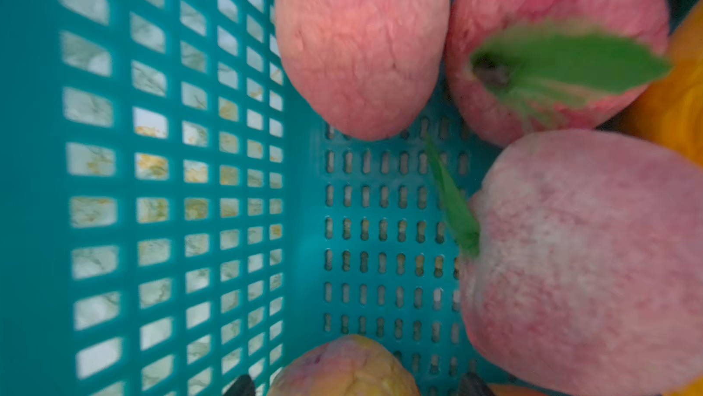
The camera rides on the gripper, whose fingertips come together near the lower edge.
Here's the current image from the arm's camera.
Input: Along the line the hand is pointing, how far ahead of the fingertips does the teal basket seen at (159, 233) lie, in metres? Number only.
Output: 0.007
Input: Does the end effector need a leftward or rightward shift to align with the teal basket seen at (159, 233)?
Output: left
